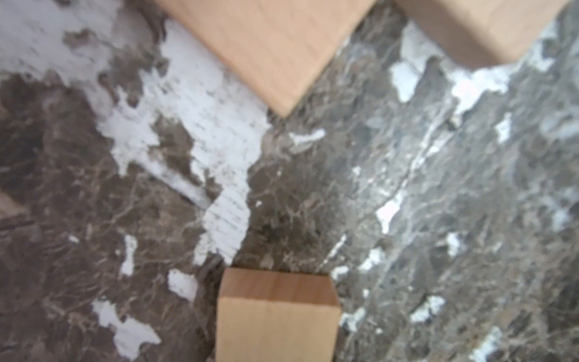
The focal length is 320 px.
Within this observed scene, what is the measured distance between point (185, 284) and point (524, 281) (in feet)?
0.305

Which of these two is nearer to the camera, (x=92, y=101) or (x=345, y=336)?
(x=92, y=101)

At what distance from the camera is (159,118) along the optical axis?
0.073 meters

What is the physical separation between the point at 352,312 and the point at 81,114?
0.083m

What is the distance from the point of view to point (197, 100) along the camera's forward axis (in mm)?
73

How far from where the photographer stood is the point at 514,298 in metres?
0.091

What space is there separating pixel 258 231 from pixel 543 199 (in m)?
0.071

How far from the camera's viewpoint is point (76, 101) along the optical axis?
71 millimetres

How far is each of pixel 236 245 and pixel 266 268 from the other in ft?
0.033

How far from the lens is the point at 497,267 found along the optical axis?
0.289ft

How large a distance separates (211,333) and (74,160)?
56 mm

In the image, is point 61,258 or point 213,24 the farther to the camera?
point 61,258

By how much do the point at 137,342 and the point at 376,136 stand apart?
0.280ft

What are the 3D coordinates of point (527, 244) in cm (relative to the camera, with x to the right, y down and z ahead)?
(6.2, 1.6, 8.7)

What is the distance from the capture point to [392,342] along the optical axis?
9.3 centimetres

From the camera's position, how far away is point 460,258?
8.7cm

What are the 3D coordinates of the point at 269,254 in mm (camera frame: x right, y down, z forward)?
(-6, 19, 84)

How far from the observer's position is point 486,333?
3.69 inches

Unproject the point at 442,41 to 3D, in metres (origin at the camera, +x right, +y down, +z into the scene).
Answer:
(0.030, -0.025, 0.070)

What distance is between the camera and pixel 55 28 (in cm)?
6.8
